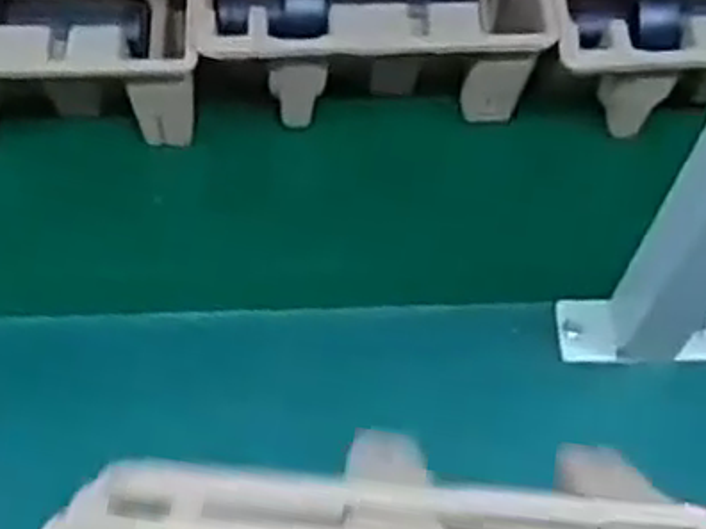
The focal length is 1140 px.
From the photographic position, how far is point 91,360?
0.684 m

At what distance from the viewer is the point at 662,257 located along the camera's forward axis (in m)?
0.617

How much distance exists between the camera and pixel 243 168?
878mm

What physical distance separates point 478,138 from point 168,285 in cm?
28.8

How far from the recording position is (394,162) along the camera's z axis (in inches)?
34.57

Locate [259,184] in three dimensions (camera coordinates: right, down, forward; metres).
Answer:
(-0.073, -0.063, 0.888)

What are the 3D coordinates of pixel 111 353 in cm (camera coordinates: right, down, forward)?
(-14.4, 5.3, 68.2)

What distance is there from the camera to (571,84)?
78.3cm

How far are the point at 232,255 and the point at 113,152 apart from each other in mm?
144

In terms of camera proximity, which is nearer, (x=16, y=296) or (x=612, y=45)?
(x=612, y=45)

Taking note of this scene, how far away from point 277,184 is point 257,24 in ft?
0.716

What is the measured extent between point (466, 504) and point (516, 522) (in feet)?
0.060

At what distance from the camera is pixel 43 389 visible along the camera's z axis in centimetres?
69.8

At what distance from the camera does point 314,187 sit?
89.6 cm

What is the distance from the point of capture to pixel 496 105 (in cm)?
76.4

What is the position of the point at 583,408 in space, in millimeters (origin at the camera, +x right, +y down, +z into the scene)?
(191, 118, 968)

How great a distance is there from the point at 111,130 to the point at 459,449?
0.377 metres

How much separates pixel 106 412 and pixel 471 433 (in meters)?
0.346

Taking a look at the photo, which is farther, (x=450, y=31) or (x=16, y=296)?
(x=16, y=296)

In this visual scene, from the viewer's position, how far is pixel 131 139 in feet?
2.751
